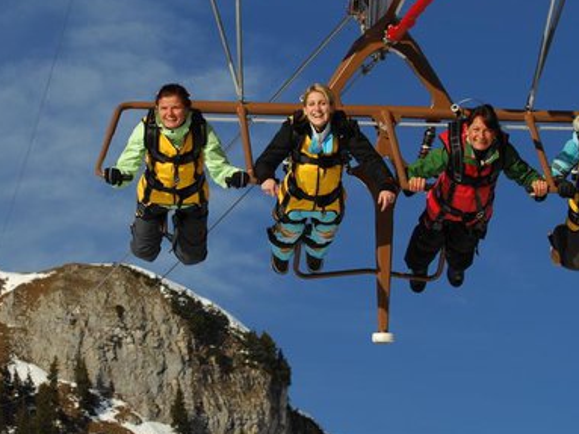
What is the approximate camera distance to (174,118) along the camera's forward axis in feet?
74.3

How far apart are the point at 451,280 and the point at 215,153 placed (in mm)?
5433

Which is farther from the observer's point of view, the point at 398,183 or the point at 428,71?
the point at 428,71

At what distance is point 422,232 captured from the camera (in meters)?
25.4

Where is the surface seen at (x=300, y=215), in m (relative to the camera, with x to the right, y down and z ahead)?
(0.17, -0.02, 23.82)

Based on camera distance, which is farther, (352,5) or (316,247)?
(352,5)

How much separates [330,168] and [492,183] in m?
2.85

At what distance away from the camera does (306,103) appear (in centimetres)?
2279

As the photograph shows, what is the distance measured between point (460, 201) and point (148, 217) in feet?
16.7

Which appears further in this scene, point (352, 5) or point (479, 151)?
point (352, 5)

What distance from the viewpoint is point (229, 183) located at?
22.4m

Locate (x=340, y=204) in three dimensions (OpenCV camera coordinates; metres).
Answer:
(0.83, -0.20, 23.76)

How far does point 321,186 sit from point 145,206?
2901 millimetres

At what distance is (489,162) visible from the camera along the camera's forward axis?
23.5 m

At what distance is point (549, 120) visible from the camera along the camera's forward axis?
2542 cm

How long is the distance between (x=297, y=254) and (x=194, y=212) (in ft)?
7.20

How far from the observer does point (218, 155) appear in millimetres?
23038

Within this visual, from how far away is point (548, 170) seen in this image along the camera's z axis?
78.5ft

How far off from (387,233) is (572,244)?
3.18 m

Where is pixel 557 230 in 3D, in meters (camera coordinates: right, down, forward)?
(4.53, 0.23, 25.13)

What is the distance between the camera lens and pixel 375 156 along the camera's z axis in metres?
22.7
